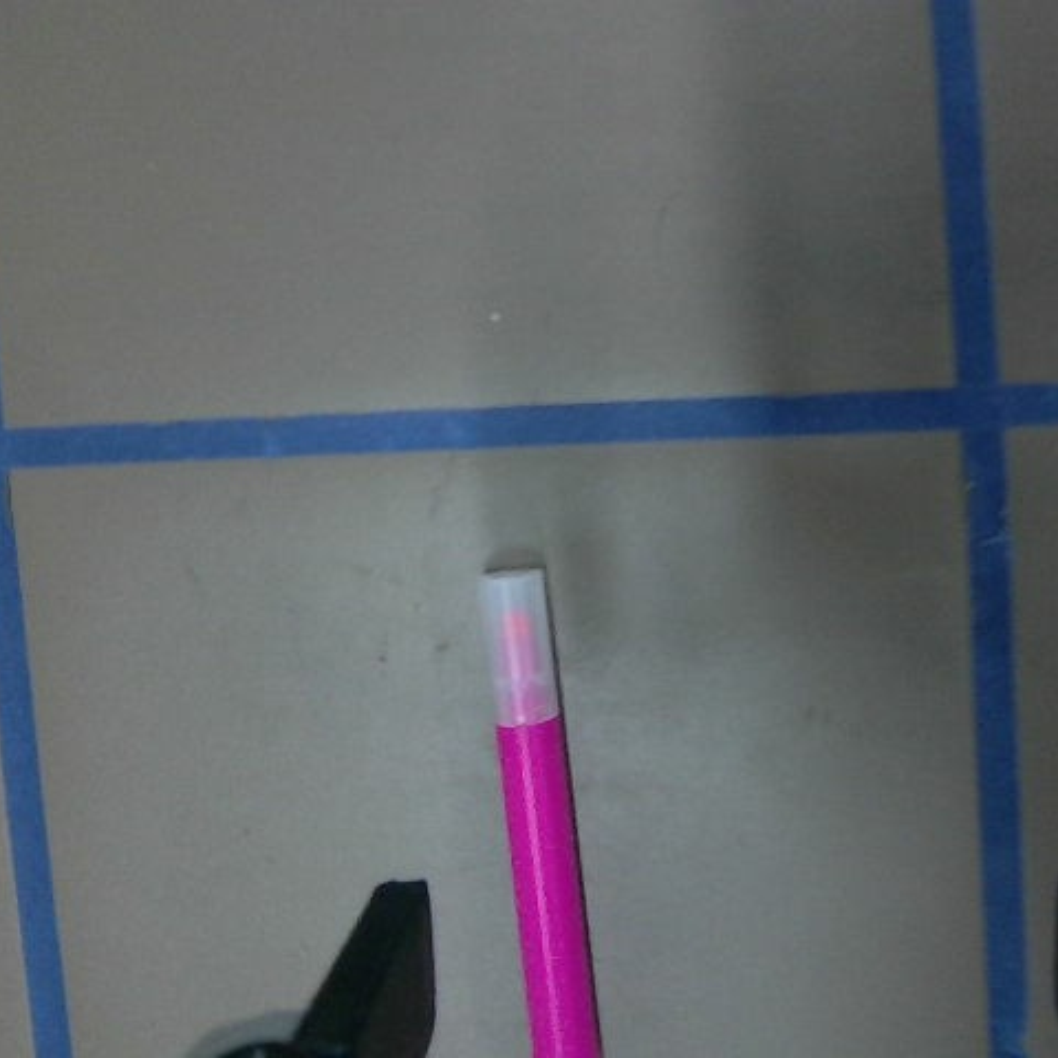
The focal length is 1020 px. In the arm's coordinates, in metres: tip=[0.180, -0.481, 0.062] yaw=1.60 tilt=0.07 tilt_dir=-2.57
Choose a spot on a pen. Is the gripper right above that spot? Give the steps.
Pen: at (543, 882)
Where the gripper would land: (726, 759)
Error right in the picture ≈ -0.043 m
Error up in the picture ≈ -0.026 m
Picture right, in the arm's axes = (cos(yaw), sin(yaw)) = (cos(1.60), sin(1.60)) = (-0.029, 1.000)
Picture up, in the arm's axes = (-sin(yaw), cos(yaw)) = (-1.000, -0.029)
Move = error right × picture right + error up × picture up = -0.043 × (-0.029, 1.000) + (-0.026) × (-1.000, -0.029) = (0.027, -0.042) m
New position = tip + move = (0.180, -0.481) + (0.027, -0.042) = (0.207, -0.523) m
Distance to move = √(0.027² + (-0.042)²) = 0.050 m
Lined up (within 0.02 m)? 0.050 ≥ 0.02, so no
